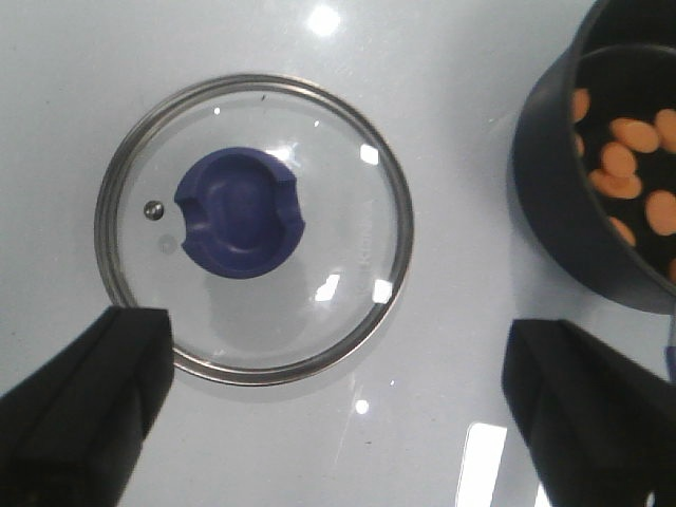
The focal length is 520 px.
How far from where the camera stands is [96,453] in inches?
2.81

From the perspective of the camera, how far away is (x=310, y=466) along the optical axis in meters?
0.28

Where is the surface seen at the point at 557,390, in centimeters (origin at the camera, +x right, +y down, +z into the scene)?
(3.6, 2.6, 8.5)

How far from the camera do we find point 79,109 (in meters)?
0.30

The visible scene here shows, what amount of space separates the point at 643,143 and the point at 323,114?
0.18 metres

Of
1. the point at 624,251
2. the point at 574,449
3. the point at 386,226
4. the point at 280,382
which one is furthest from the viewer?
the point at 386,226

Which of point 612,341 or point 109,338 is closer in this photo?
point 109,338

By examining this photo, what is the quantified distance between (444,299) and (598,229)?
9.1 centimetres

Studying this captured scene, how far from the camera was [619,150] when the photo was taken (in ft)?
0.94

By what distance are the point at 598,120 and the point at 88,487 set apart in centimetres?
30.6

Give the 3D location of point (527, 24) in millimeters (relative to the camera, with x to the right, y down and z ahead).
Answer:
(111, -122, 309)

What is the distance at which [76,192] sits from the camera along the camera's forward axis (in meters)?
0.29

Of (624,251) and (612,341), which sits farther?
(612,341)

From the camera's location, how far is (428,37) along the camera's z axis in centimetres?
30.8

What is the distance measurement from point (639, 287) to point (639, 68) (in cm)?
14.2

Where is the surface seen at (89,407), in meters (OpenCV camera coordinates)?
(-0.036, 0.026, 0.077)

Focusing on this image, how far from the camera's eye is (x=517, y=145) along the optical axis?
29.1 centimetres

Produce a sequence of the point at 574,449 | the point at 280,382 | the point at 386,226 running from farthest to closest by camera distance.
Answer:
the point at 386,226
the point at 280,382
the point at 574,449

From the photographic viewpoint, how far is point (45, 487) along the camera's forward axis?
0.07 meters

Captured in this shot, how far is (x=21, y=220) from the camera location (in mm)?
288

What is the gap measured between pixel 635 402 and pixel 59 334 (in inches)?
11.06

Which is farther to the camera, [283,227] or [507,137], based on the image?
[507,137]

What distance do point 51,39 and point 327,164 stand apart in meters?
0.17
